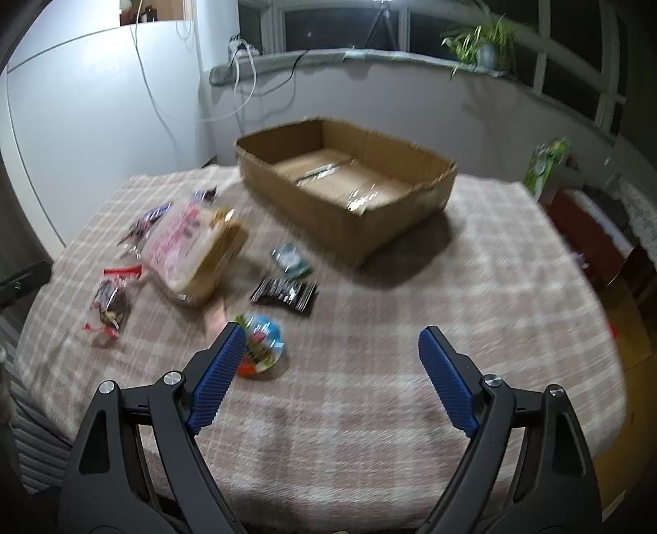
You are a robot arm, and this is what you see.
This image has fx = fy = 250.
[request] i need the depth for the point at (386, 312)
[millimeters]
[reply] 188 millimeters
[request] Depth of the point at (325, 90) minus depth of the point at (481, 359) in millimeters?
[reply] 447 millimeters
[request] Estimate the distance from the camera to the point at (132, 329). [millimeters]
[reply] 171 millimeters
[request] Who is nearer to the camera, the point at (408, 336) or the point at (336, 125)?
[reply] the point at (408, 336)
[request] What is the Euclidean distance between the point at (325, 90) and the point at (408, 336) in millimeters?
[reply] 682 millimeters
[request] What depth would a depth sensor at the camera report for the point at (301, 353) in millimeters?
[reply] 166 millimeters
